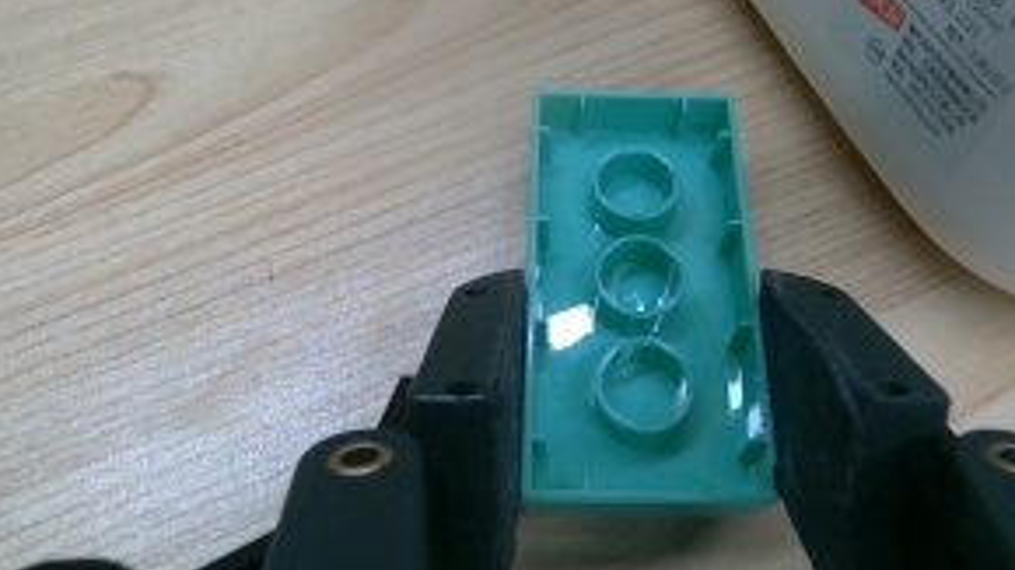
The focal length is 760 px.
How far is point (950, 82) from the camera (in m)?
0.094
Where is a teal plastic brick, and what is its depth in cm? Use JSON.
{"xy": [645, 386], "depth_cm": 9.2}
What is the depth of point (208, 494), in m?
0.104
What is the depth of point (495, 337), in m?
0.082
